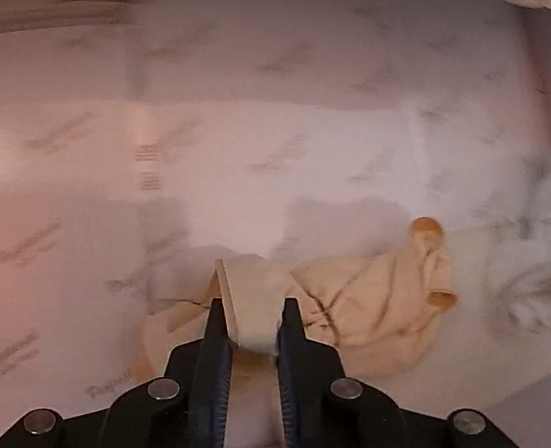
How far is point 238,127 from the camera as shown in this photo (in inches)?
6.87

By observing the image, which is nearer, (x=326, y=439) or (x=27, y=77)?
(x=326, y=439)

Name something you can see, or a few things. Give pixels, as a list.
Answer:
- beige cloth [368,303]

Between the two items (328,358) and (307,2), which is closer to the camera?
(328,358)

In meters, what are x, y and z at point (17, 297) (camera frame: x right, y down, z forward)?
(-0.105, 0.032, 0.139)

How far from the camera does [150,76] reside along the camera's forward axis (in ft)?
0.53

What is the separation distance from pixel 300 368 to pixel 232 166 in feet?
0.35

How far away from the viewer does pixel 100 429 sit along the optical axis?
0.07 meters

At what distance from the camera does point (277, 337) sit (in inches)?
4.21

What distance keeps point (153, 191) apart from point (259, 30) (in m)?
0.09

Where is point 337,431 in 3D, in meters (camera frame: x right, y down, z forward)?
(0.012, 0.041, 0.071)

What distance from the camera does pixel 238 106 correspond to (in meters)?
0.17

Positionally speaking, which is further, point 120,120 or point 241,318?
point 120,120

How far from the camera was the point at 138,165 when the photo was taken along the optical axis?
159 mm

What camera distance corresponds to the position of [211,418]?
0.07 meters

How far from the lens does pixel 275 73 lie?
18.1cm

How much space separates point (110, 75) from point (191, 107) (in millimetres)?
39
